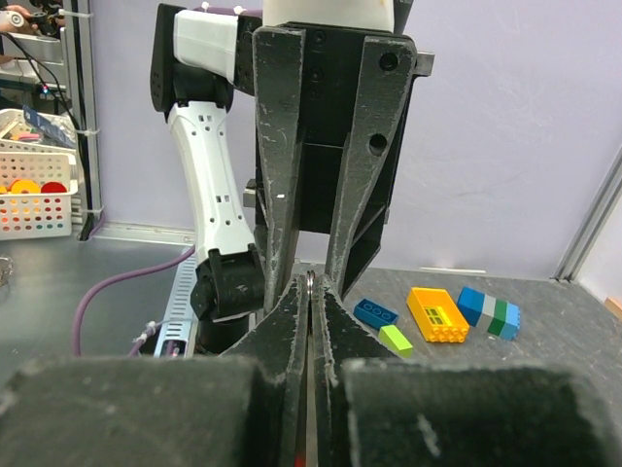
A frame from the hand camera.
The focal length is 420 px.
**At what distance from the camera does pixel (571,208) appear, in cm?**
88.6

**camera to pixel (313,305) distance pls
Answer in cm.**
11.2

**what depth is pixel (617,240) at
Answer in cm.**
85.1

